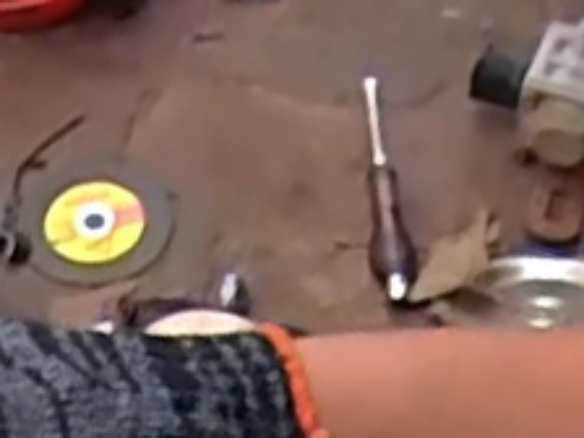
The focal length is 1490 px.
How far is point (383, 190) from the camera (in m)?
1.029
